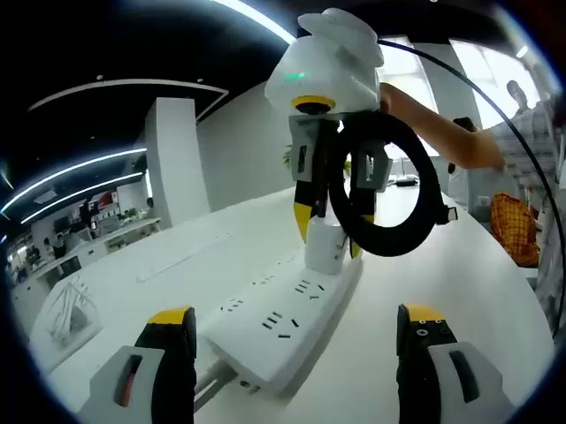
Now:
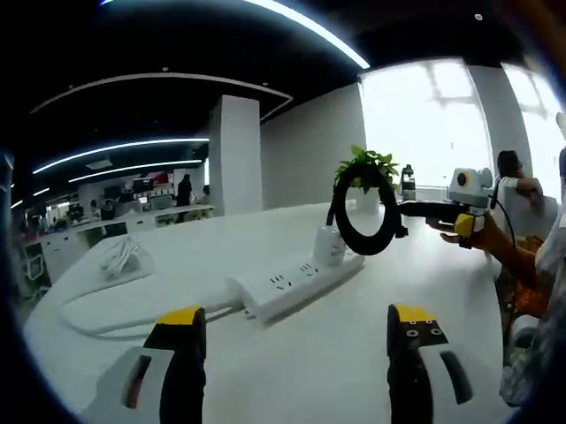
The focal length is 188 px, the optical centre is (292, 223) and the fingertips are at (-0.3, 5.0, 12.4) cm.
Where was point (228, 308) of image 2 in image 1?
[214, 381]
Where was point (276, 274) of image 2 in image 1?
[267, 311]
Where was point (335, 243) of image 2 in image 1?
[340, 241]
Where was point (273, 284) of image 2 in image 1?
[271, 333]
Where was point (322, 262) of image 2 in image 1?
[321, 272]
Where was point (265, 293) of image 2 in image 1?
[265, 357]
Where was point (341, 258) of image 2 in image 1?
[342, 261]
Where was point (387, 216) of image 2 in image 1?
[423, 193]
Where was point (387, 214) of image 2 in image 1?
[423, 188]
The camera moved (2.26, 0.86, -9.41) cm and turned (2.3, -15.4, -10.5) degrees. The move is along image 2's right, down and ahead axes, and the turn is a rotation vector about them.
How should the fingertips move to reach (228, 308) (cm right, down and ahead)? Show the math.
Same point in image 1: (214, 381)
Lens distortion: too large to triangulate
Depth by eye: about 19.9 cm
Right of the camera: about -7.6 cm
Down from the camera: about 10.2 cm
Offset = (right, down, depth) - fingertips = (-7.6, 10.2, 19.9) - (-0.3, 5.0, 12.4) = (-7.3, 5.2, 7.5) cm
Between the fingers? no
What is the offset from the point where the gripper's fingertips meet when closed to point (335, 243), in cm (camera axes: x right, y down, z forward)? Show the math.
Same point in image 1: (340, 241)
Lens distortion: small
Corrected for the turn = (340, 241) rotated by (-2.3, 15.4, 10.5) degrees = (394, 266)
Disparity in x = 394 - 335 = 59 px
Pixels from centre = 394 - 292 = 102 px
Depth = (focal length * move right - pixels from centre * move ahead) / disparity = (188 * 2.26 - 102 * (-9.41)) / 59 = (424.88 - (-959.82)) / 59 = 1384.7 / 59 = 23.5 cm
Right of the camera = (x - centre x) * depth / focal length = (335 - 292) * 23.5 / 188 = 5.4 cm
Down from the camera = (y - centre y) * depth / focal length = (243 - 223) * 23.5 / 188 = 2.5 cm
Offset = (right, down, depth) - fingertips = (5.4, 2.5, 23.5) - (-0.3, 5.0, 12.4) = (5.7, -2.5, 11.1) cm
Between the fingers? no
